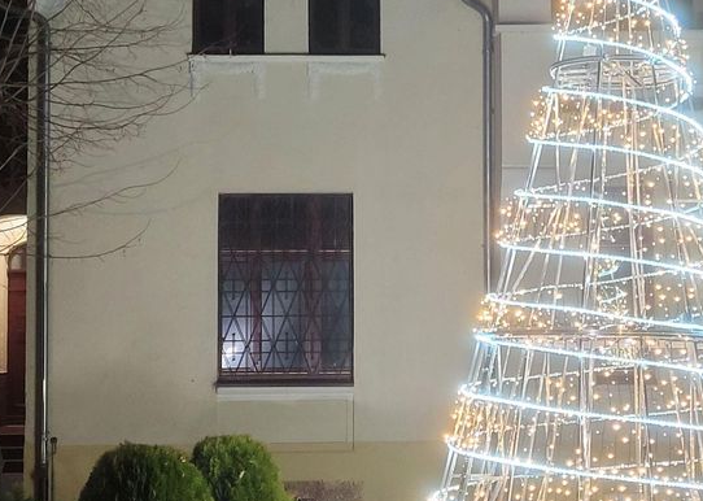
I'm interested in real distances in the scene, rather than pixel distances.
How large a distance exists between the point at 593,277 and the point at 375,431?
6.61 m

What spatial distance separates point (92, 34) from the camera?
1827cm

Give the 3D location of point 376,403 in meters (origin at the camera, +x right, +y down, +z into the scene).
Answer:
(0.26, 1.58, 18.21)

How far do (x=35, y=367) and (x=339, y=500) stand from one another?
3.85 meters

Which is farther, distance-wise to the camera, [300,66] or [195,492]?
[300,66]

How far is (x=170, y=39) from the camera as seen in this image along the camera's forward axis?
1842cm

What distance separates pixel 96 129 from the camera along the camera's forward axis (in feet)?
58.4

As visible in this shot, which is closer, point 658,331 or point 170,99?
point 658,331

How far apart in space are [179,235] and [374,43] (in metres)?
2.88

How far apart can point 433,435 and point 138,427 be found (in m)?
3.05

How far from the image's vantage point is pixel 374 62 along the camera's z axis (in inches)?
724

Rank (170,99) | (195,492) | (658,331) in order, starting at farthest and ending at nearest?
(170,99) > (195,492) > (658,331)

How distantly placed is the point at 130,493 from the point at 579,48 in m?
6.35

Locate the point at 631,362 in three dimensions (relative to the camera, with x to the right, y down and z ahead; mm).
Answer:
(1813, 729, 11328)

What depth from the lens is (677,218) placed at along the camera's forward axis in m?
11.8

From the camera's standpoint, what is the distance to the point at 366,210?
18376 millimetres

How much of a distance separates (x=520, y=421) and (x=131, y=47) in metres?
7.84

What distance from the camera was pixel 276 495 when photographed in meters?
15.4

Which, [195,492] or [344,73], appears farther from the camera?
[344,73]

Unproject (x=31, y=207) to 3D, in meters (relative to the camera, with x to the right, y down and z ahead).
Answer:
(-3.31, -0.45, 18.43)

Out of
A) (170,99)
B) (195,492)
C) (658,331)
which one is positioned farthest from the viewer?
(170,99)

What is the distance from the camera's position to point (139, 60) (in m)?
18.4

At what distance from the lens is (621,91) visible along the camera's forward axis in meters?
12.1
